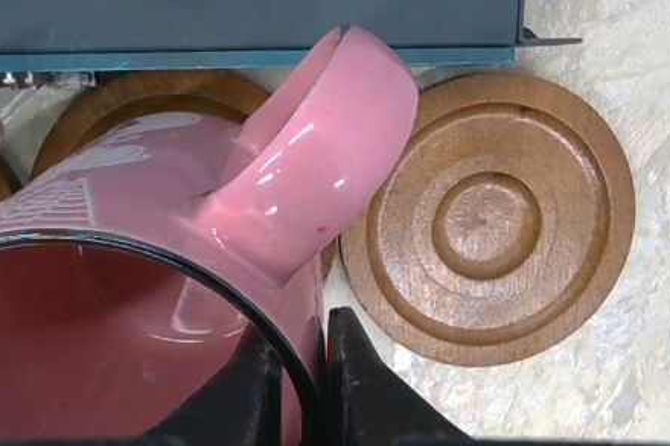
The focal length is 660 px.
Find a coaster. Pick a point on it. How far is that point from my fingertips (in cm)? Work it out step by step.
Where the fingertips would meet: at (306, 319), depth: about 15.0 cm
Coaster: at (488, 241), depth: about 24.7 cm
Forward = object depth - fingertip depth = 24.7 - 15.0 = 9.7 cm
Right of the fingertips: about 6.6 cm
Down from the fingertips: about -1.9 cm
Total distance = sqrt(forward^2 + right^2 + down^2) = sqrt(9.7^2 + 6.6^2 + (-1.9)^2) = 11.9 cm
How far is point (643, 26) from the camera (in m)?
0.237
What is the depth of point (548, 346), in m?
0.254
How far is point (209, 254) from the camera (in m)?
0.107
